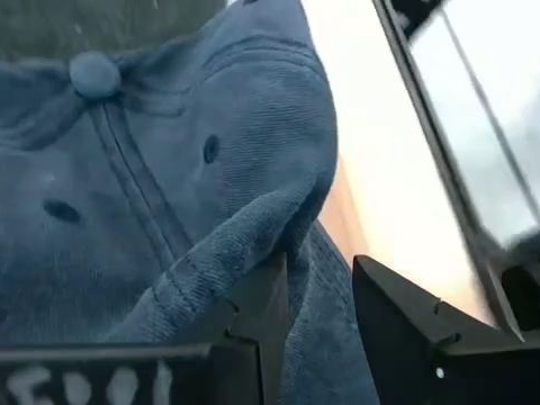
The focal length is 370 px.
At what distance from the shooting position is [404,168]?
205 millimetres

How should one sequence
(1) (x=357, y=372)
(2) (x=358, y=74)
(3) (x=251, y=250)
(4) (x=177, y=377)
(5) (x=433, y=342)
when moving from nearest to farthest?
(4) (x=177, y=377) → (5) (x=433, y=342) → (3) (x=251, y=250) → (1) (x=357, y=372) → (2) (x=358, y=74)

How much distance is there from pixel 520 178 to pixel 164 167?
211.2cm

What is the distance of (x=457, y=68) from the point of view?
78.92 inches

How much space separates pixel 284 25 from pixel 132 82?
6.8cm

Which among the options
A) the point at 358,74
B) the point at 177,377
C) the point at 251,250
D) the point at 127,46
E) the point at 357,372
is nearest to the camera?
the point at 177,377

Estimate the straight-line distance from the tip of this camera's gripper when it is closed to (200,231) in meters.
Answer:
0.042

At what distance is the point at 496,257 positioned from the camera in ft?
0.597

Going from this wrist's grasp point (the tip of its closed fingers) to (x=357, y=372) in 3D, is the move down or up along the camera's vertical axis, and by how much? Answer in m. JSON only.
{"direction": "down", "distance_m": 0.039}

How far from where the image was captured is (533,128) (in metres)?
2.018

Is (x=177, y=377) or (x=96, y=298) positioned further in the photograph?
(x=96, y=298)

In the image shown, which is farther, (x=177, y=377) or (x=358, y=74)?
(x=358, y=74)

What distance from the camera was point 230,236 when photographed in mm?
100

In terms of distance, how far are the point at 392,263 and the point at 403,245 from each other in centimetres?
1.4

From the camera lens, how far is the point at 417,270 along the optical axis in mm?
176

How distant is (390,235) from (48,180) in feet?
0.485

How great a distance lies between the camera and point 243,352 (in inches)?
2.16

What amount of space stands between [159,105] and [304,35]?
62 millimetres

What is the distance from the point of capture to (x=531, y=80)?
227.3cm

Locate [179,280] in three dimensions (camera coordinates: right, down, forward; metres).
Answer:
(-0.025, 0.022, 0.103)

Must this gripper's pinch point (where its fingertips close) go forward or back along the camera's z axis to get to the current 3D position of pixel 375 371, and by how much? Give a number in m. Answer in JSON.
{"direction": "back", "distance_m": 0.022}

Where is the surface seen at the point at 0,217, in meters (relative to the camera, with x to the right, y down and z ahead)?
(-0.084, 0.005, 0.117)

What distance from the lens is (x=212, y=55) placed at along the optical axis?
0.130 meters

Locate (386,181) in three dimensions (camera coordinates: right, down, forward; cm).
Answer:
(6.3, -1.1, 19.5)

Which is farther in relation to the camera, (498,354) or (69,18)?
(69,18)

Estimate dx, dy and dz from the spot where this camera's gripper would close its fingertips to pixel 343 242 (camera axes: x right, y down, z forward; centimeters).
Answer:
(1.8, -0.2, 5.8)

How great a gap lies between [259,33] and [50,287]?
105 mm
